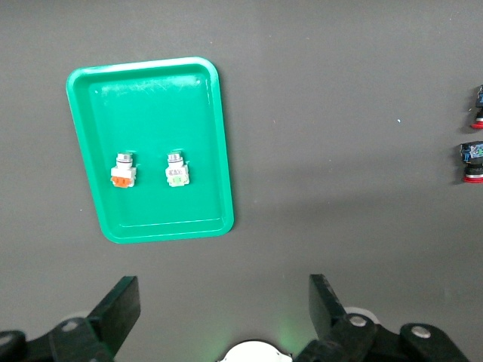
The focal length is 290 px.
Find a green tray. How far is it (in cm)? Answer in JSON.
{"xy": [149, 109], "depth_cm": 53.6}
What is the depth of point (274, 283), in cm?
64.2
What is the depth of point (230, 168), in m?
0.569
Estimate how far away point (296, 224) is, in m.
0.602
